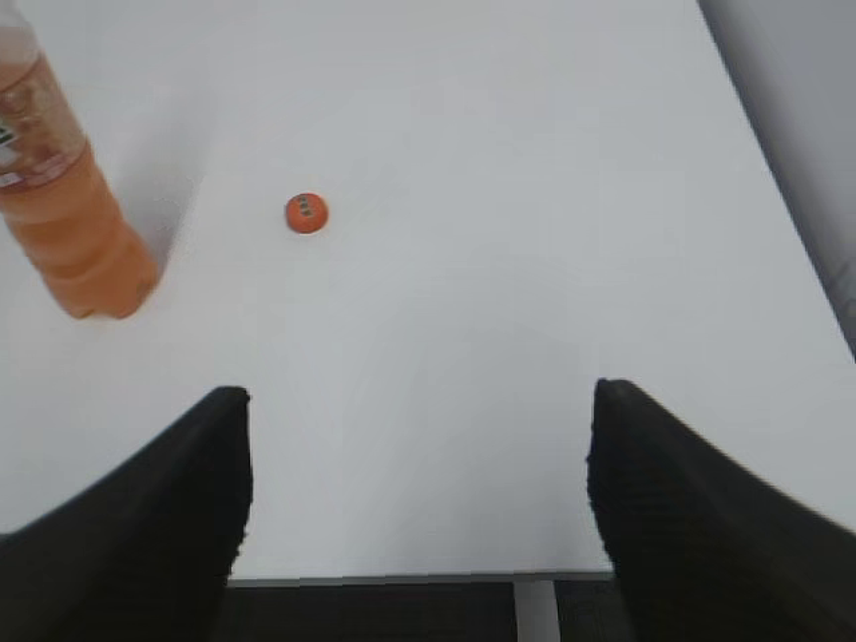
The cap at <308, 211> has a width of 30 mm.
Between the bottle at <66, 216> and the cap at <308, 211>, the lens is nearest to the bottle.
Measured in 3D, the distance from the bottle at <66, 216> to the cap at <308, 211> is 152 mm.
